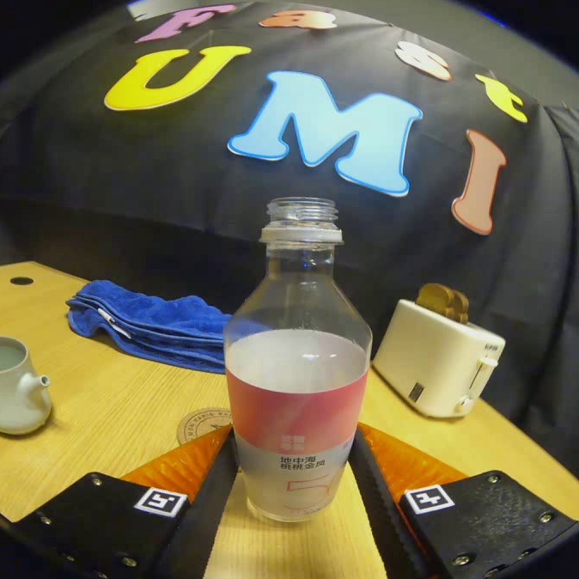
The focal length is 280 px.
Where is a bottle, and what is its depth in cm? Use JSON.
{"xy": [295, 330], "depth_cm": 8.9}
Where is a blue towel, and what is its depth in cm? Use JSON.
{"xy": [162, 330], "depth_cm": 32.1}
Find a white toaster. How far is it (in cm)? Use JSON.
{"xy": [437, 357], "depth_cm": 33.0}
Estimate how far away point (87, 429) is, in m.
0.162
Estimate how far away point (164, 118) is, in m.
0.371
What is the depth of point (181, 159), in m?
0.404
